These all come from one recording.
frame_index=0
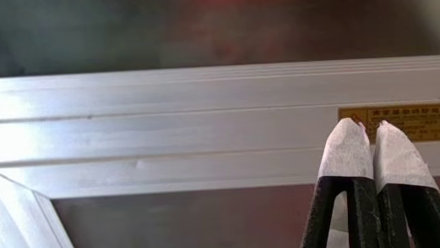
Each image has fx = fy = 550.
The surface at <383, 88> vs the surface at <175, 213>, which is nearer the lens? surface at <383, 88>
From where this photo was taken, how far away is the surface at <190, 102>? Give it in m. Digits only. 0.385
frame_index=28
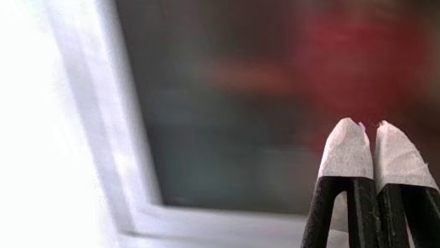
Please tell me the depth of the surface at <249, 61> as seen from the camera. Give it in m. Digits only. 0.410
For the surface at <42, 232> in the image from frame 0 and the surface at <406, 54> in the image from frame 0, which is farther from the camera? surface at <42, 232> in the image from frame 0
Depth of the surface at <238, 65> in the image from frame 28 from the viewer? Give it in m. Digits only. 0.414
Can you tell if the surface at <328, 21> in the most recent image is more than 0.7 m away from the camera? nope
